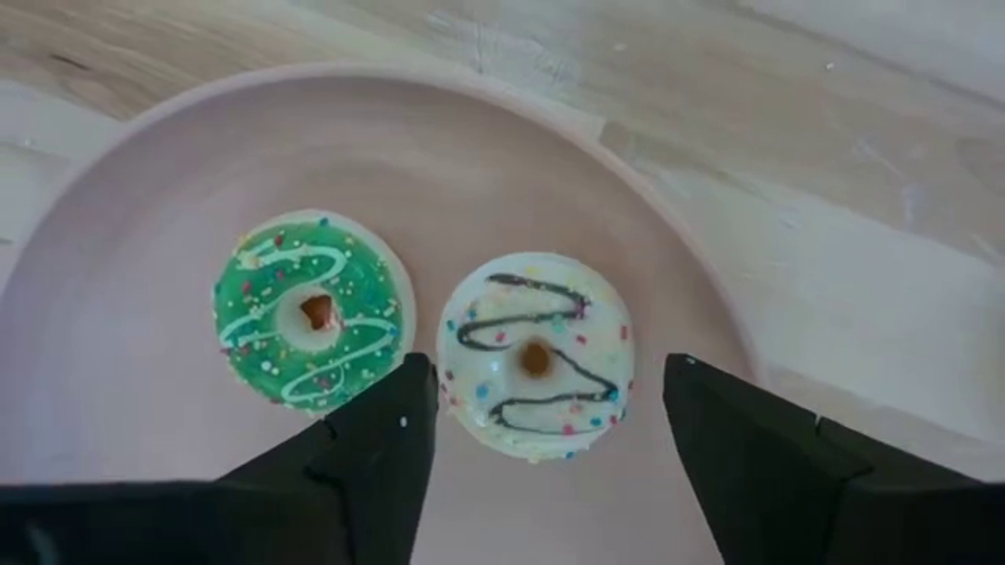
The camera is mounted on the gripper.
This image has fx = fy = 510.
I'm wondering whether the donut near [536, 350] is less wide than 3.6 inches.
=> Yes
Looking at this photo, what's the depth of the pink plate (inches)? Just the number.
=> 4.7
